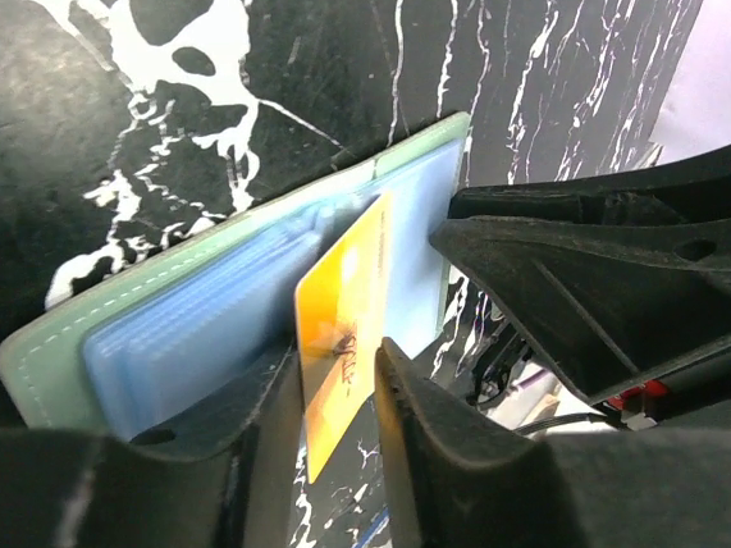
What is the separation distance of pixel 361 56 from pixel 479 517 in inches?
4.39

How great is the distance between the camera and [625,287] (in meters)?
0.15

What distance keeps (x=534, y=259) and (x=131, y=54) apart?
12.9 cm

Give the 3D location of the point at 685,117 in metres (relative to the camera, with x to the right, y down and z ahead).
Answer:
(0.328, -0.161, 0.528)

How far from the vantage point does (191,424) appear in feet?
0.26

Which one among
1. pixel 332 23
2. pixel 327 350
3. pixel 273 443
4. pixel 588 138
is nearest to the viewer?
pixel 273 443

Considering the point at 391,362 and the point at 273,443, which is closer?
the point at 273,443

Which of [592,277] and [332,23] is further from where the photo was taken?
[592,277]

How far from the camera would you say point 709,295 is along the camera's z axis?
142mm

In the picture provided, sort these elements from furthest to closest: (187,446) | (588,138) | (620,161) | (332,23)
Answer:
(620,161) > (588,138) > (332,23) > (187,446)

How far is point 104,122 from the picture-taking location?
82mm

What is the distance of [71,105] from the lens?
77 millimetres

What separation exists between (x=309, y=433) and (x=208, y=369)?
0.05 m

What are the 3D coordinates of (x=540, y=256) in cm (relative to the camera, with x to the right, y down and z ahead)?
(5.6, -0.5, 16.3)

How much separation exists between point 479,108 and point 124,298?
0.482ft

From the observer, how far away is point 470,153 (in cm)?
20.1

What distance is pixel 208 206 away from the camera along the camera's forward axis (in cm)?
10.7

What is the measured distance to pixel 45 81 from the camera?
7.3 centimetres

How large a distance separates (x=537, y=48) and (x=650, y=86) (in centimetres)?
27.0

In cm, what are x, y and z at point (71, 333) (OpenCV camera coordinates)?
(-5.2, 1.1, 8.6)

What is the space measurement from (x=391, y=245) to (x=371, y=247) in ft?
0.06

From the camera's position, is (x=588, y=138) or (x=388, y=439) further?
(x=588, y=138)

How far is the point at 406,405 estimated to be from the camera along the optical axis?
3.58 inches
